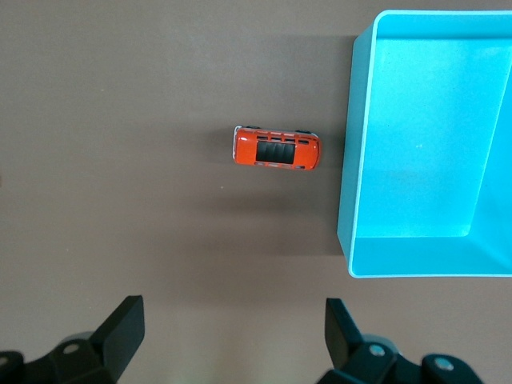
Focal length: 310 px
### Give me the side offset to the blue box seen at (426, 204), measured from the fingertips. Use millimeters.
right: 284 mm

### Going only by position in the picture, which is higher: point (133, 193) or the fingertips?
point (133, 193)

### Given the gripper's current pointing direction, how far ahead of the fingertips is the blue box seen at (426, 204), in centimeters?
33.1 cm

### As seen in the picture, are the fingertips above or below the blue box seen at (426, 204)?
below

